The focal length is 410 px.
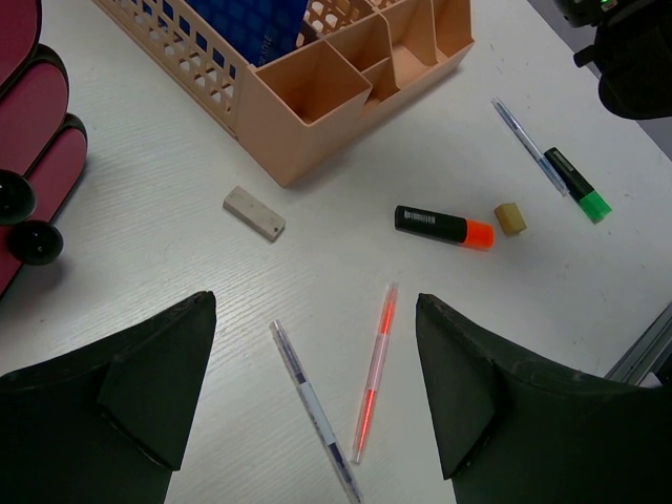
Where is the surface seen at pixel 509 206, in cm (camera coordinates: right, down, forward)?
(20.0, -5.5, 45.1)

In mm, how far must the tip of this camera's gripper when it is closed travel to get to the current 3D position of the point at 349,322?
209

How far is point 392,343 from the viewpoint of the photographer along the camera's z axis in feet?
1.175

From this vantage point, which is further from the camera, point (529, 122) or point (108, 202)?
point (529, 122)

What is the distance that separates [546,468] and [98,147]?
0.386 m

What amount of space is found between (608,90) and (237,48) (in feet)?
0.989

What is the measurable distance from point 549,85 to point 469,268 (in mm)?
361

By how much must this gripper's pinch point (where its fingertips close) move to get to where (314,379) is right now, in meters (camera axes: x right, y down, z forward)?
(-0.005, 0.081, 0.177)

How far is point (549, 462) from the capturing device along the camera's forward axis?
6.0cm

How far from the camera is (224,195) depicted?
36.6 cm

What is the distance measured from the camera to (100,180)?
13.24 inches

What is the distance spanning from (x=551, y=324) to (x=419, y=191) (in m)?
0.193

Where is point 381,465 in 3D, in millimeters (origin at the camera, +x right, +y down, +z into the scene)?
(41, 161, 315)

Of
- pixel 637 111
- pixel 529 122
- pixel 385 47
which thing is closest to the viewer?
pixel 637 111

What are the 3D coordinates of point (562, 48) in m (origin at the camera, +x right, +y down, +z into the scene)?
(0.370, -0.328, 0.645)

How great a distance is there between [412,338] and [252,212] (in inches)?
7.02

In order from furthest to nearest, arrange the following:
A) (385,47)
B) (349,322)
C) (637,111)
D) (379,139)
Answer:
(379,139)
(385,47)
(349,322)
(637,111)

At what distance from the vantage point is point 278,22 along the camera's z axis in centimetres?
34.1

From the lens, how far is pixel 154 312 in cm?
31.0

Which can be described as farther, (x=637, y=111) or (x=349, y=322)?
(x=349, y=322)

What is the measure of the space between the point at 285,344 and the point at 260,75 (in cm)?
21.4

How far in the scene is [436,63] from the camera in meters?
0.473

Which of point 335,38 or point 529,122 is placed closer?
point 335,38

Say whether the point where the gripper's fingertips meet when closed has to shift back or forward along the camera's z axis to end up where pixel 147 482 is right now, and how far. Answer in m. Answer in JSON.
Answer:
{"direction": "back", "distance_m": 0.054}

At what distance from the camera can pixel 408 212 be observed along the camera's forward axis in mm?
404

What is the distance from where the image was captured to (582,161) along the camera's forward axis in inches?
21.41

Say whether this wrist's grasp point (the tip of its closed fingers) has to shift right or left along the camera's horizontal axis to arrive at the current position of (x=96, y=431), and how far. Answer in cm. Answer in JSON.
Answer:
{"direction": "left", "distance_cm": 3.7}
